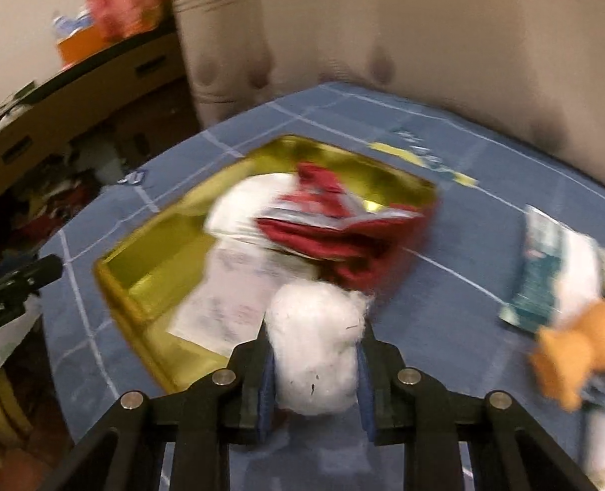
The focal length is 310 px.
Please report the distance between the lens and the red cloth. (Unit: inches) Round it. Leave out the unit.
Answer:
8
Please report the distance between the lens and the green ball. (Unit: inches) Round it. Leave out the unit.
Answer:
not in view
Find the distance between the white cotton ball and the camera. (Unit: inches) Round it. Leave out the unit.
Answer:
4
